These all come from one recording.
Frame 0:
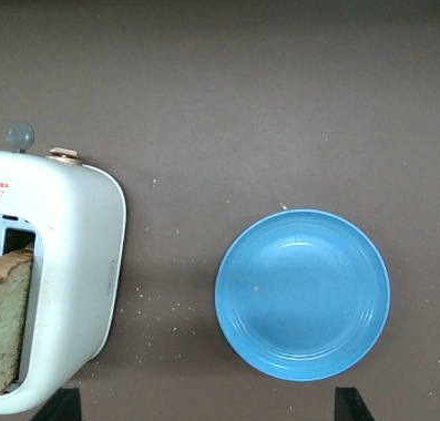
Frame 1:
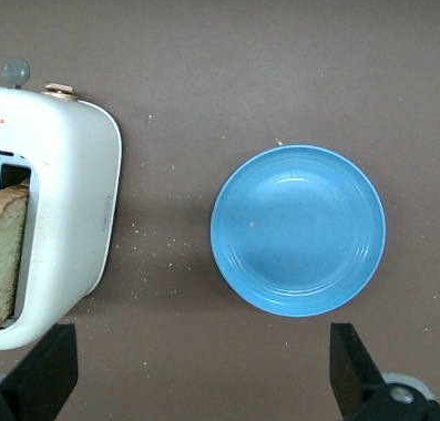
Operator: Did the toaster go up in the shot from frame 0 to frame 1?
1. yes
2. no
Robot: 1
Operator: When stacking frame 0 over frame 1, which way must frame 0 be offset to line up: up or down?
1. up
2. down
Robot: 1
